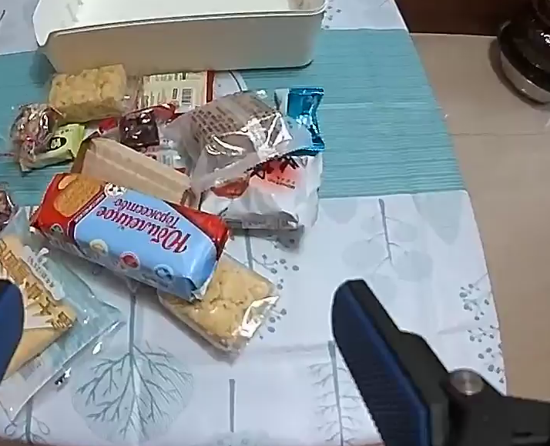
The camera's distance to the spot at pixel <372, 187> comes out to 44cm.
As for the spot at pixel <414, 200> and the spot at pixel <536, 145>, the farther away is the spot at pixel <536, 145>.
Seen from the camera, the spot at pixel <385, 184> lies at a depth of 44cm.
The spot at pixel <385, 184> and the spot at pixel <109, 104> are 28cm apart.
